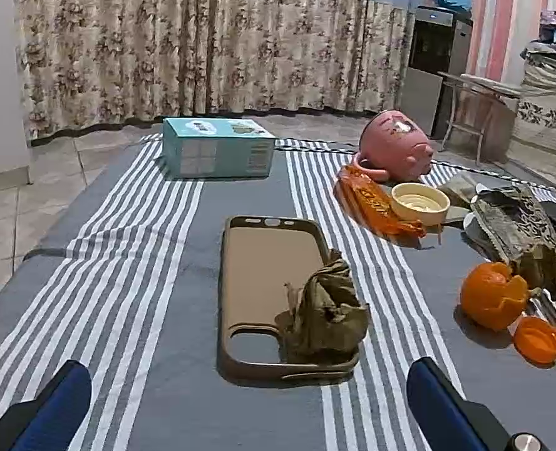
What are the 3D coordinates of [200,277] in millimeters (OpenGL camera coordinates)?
(-51, -34, -251)

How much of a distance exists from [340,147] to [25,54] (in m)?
1.924

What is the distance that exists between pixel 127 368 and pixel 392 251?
0.737 feet

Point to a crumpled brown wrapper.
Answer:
[325,318]

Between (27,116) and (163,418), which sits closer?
(163,418)

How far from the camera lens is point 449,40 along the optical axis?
8.081ft

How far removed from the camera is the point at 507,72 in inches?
92.81

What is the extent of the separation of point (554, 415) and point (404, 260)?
0.171 meters

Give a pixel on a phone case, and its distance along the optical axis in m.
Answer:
(269, 289), 0.245 m

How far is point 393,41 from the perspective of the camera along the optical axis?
2774mm

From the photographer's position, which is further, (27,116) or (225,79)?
(225,79)

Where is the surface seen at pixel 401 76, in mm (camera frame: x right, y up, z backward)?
(1033, 1245, -2948)

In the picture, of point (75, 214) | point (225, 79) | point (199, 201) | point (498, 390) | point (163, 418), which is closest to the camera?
point (163, 418)

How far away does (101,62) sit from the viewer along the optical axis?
6.211 ft

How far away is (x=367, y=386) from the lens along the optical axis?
0.625ft

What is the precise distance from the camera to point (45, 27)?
160.0 centimetres

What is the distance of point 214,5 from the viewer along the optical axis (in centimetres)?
206.1

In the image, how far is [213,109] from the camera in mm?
2412
